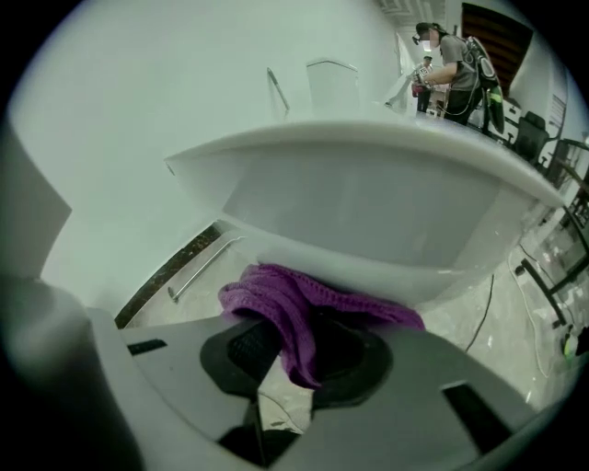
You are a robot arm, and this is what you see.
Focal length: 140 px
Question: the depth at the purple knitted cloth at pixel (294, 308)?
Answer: 9.1 cm.

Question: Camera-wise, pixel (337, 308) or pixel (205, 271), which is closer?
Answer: Pixel (337, 308).

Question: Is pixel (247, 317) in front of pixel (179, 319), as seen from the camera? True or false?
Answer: True.

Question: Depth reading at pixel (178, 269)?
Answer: 65.7 cm.

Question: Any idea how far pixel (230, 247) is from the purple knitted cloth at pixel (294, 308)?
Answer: 71.4 cm.

